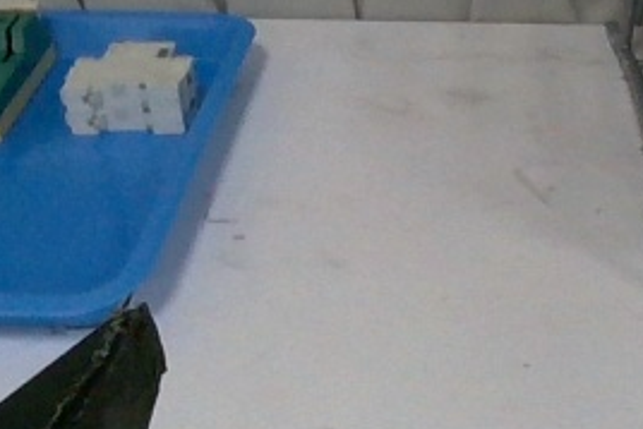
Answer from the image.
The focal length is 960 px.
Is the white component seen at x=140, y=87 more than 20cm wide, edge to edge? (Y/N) N
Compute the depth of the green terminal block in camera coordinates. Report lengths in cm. 62.8
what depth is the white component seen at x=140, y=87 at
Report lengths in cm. 58.9
